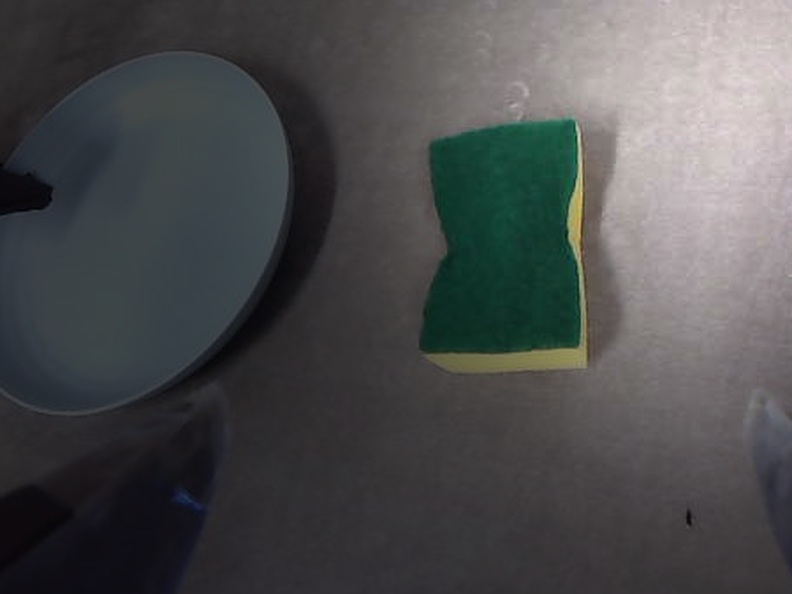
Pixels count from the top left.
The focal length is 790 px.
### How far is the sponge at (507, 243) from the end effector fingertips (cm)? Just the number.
18.8

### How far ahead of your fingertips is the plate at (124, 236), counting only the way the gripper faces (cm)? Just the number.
29.0

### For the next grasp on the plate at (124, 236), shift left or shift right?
left

